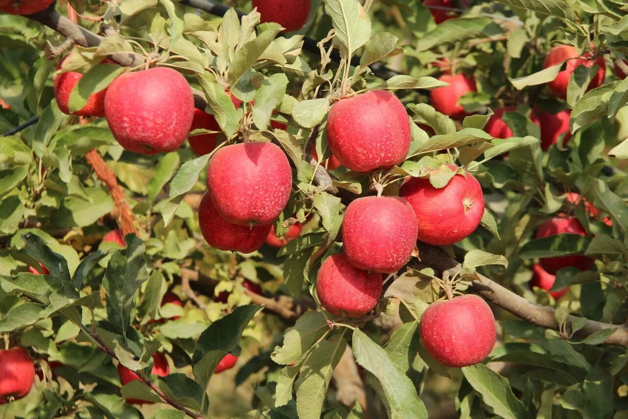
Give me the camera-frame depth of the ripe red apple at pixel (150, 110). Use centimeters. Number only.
85.1
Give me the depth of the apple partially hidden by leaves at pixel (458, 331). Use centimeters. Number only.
93.5
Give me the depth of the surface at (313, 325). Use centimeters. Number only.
100.9
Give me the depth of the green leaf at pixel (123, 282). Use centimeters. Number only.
102.9
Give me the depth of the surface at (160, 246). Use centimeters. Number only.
133.7
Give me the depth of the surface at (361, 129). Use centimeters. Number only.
88.2
